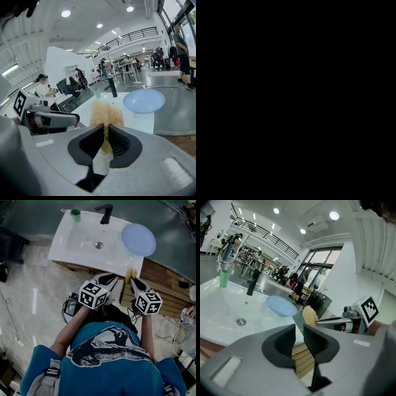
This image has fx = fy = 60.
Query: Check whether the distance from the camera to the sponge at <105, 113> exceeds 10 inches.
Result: No.
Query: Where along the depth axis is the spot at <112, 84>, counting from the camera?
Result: About 18.1 inches.
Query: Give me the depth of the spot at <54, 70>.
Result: 102.4 inches or so.
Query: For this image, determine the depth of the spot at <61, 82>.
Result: Close to 91.5 inches.
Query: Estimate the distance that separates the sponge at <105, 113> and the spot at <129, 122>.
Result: Approximately 7.6 inches.
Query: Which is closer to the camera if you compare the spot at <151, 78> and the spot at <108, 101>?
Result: The spot at <108, 101>, I think.
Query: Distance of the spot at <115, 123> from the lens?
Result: Its depth is about 4.2 inches.
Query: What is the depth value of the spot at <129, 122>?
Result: 9.1 inches or so.
